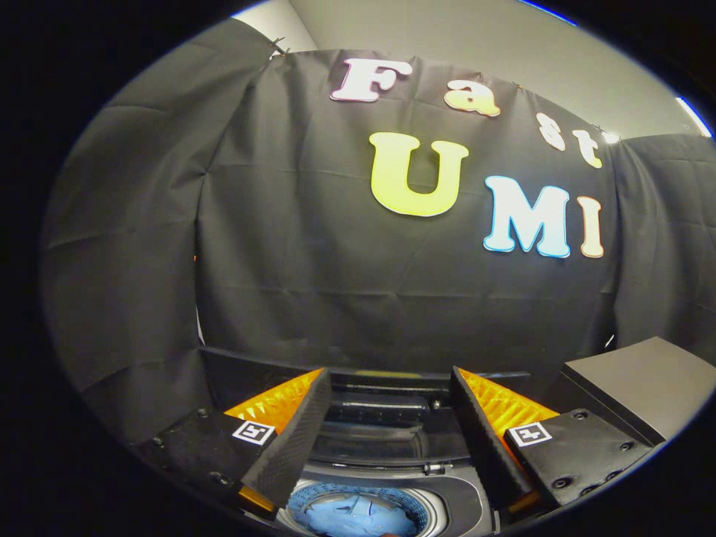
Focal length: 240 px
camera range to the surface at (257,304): 0.65 m.
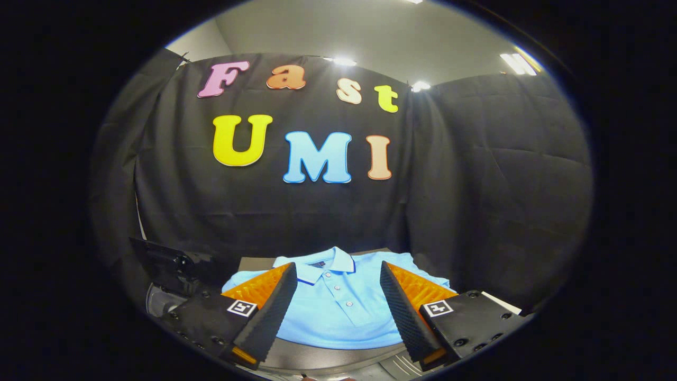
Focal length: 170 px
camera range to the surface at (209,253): 0.69 m.
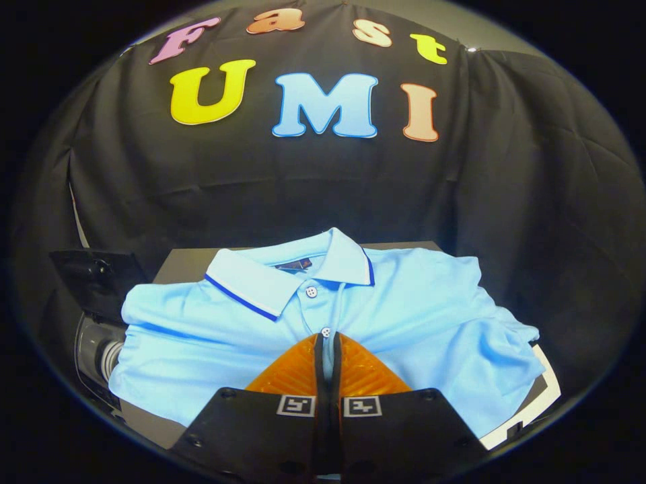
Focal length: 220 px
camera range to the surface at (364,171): 0.76 m.
